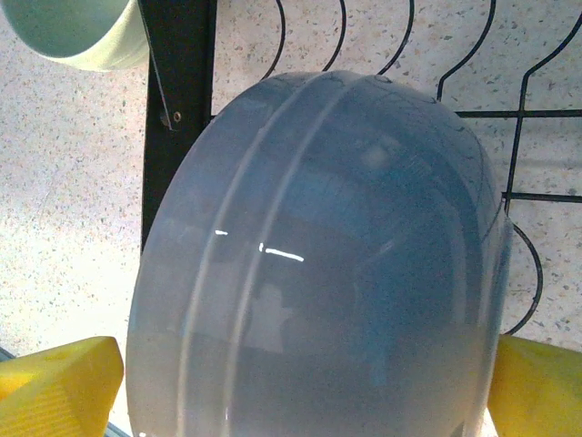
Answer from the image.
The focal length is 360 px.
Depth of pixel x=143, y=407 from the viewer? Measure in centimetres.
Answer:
Approximately 7.2 cm.
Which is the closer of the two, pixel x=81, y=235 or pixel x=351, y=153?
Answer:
Pixel x=351, y=153.
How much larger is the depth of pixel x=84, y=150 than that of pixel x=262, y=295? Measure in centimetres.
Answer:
Approximately 26.2 cm.
